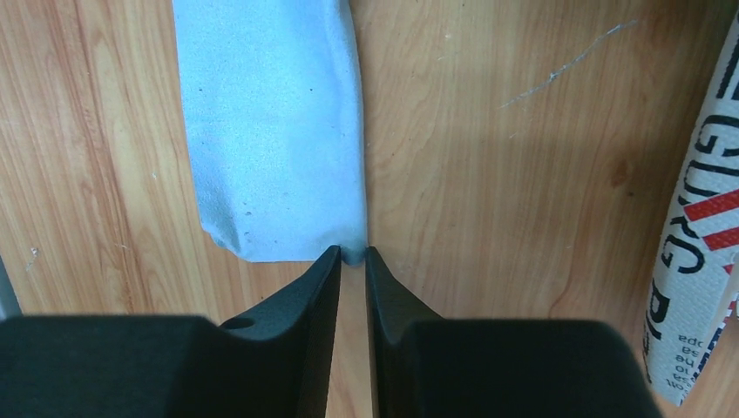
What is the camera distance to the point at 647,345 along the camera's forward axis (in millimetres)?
107

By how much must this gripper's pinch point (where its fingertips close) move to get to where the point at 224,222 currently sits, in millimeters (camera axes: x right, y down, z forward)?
(-51, -13, 0)

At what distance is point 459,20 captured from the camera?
0.119 metres

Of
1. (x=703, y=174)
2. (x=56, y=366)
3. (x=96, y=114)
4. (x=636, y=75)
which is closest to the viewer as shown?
(x=56, y=366)

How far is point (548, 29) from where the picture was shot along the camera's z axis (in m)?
0.117

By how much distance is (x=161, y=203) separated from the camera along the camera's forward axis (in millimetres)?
154

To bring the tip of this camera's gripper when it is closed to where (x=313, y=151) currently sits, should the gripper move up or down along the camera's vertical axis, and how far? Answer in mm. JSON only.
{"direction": "up", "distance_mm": 40}

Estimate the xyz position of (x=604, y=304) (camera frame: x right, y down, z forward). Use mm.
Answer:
(95, 39, 148)

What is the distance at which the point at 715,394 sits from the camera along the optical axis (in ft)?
0.512

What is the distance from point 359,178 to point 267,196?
0.123 feet

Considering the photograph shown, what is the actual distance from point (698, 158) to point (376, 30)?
0.095 meters

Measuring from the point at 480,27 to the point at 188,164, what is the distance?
0.384ft

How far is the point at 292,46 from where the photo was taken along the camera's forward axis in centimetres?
12.5

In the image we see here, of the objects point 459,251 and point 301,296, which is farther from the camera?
point 459,251

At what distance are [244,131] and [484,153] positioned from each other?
0.087 m

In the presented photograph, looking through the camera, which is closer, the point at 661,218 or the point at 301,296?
the point at 301,296

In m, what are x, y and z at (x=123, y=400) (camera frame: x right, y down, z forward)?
(-0.019, 0.015, 0.029)

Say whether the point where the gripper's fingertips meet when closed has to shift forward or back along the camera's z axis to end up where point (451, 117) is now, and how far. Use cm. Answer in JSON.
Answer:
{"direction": "back", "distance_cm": 2.0}

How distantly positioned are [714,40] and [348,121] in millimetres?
115

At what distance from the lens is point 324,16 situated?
119 millimetres

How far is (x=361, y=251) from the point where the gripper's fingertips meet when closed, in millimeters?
4

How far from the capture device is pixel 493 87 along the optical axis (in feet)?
0.408

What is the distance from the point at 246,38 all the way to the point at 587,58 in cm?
11.2

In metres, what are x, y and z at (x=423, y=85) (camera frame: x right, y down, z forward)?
(0.020, -0.041, 0.127)

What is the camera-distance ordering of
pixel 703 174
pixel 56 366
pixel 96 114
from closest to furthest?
pixel 56 366, pixel 703 174, pixel 96 114

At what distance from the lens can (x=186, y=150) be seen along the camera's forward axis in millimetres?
145

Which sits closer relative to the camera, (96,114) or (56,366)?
(56,366)
